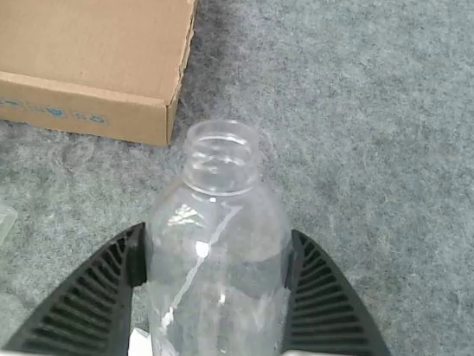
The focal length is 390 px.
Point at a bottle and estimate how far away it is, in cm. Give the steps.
Location: (217, 249)
Edges: (146, 252), (288, 252)
Size in the image = 288 - 146 = 142 px
Real size ≈ 4.6 cm
Depth = focal length * real size / size in the image = 390 * 4.6 / 142 = 12.6 cm
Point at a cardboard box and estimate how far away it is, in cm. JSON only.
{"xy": [80, 50], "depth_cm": 26.1}
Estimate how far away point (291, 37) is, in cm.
27.5
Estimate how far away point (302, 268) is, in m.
0.114
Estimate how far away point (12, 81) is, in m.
0.189
